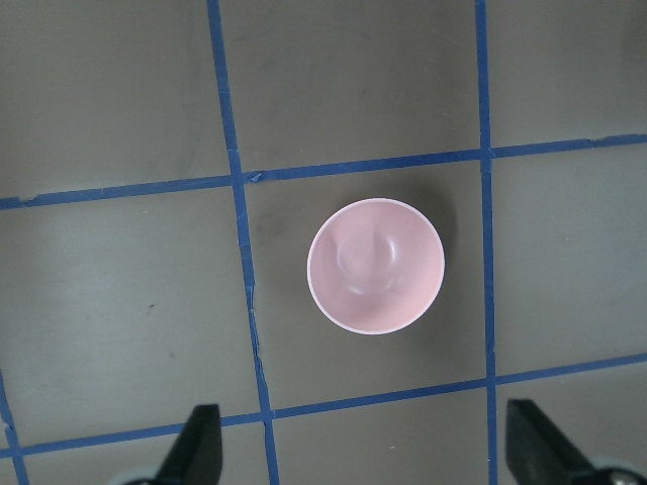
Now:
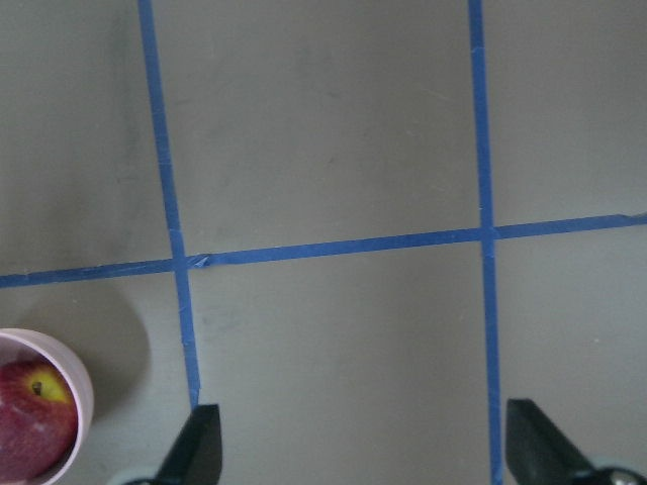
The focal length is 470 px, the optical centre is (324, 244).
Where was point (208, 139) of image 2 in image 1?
[262, 72]
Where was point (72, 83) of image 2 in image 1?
[142, 19]
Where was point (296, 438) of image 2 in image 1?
[333, 324]
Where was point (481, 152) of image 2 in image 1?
[482, 86]
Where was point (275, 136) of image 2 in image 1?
[318, 70]
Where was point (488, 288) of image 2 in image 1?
[486, 198]
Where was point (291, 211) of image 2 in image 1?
[330, 134]
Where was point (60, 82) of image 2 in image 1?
[131, 18]
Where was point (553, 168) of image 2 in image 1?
[537, 100]
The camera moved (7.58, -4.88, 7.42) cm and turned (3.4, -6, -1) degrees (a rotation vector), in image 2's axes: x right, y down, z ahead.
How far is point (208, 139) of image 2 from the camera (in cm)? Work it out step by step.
Same point in image 1: (262, 72)
Lens distortion: small
Without the rotation = (262, 72) rotated by (-3.4, 6, 1) degrees = (315, 104)
Disparity in x = 315 − 208 = 107 px
Pixels from centre = 315 − 324 = -9 px
Depth = (focal length × move right − pixels from centre × move ahead) ÷ disparity = (470 × 7.58 − (-9) × 7.42) ÷ 107 = (3562.6 − (-66.78)) ÷ 107 = 3629.38 ÷ 107 = 33.9 cm
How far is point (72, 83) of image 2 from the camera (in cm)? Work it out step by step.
Same point in image 1: (142, 19)
Lens distortion: small
Without the rotation = (142, 19) rotated by (-3.4, 6, 1) degrees = (204, 57)
Disparity in x = 204 − 72 = 132 px
Pixels from centre = 204 − 324 = -120 px
Depth = (focal length × move right − pixels from centre × move ahead) ÷ disparity = (470 × 7.58 − (-120) × 7.42) ÷ 132 = (3562.6 − (-890.4)) ÷ 132 = 4453 ÷ 132 = 33.7 cm
